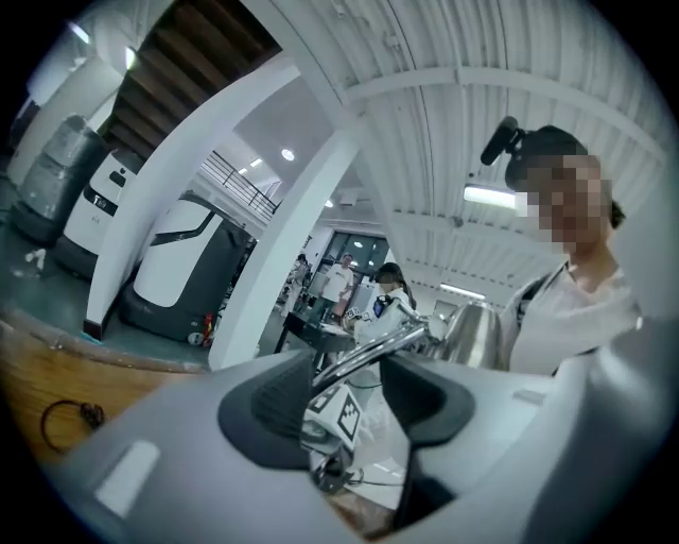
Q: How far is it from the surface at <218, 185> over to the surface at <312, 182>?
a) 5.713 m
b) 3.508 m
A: a)
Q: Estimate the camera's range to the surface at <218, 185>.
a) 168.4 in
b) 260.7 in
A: a)
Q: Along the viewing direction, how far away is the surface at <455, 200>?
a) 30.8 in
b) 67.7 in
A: b)
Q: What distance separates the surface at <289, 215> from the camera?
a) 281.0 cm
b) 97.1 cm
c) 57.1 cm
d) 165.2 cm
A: b)
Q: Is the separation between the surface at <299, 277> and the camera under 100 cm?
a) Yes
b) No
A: b)
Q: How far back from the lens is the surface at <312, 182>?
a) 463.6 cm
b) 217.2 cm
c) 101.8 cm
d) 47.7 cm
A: c)
